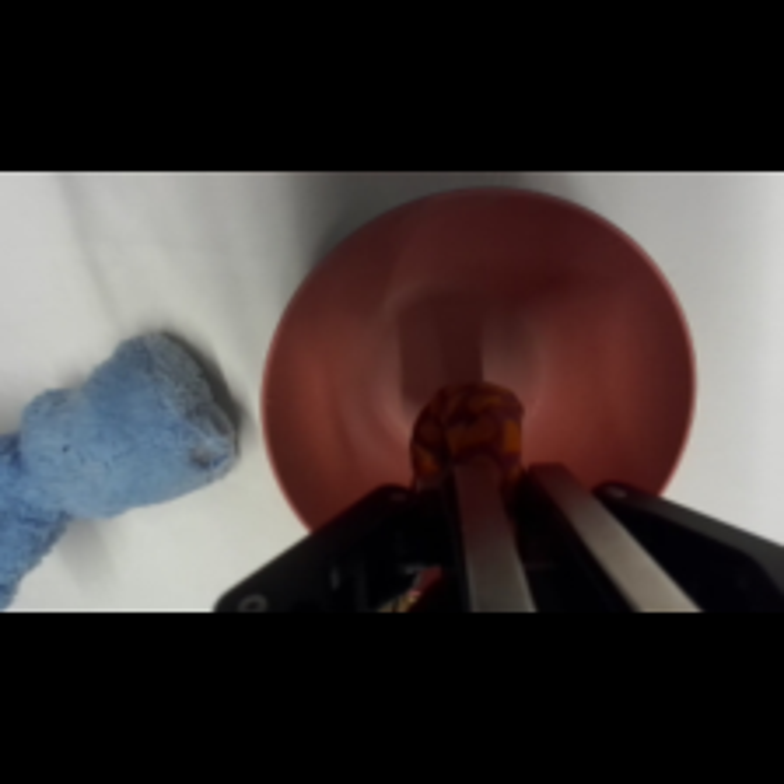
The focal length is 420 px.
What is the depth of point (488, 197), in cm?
16.0
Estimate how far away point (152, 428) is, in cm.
18.6
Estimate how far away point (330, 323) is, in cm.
19.2
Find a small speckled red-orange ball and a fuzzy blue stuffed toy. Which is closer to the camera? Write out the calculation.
Small speckled red-orange ball: pixel (467, 425), depth: about 13.3 cm
Fuzzy blue stuffed toy: pixel (106, 446), depth: about 18.6 cm
Compare the depths: 13.3 < 18.6
Answer: small speckled red-orange ball
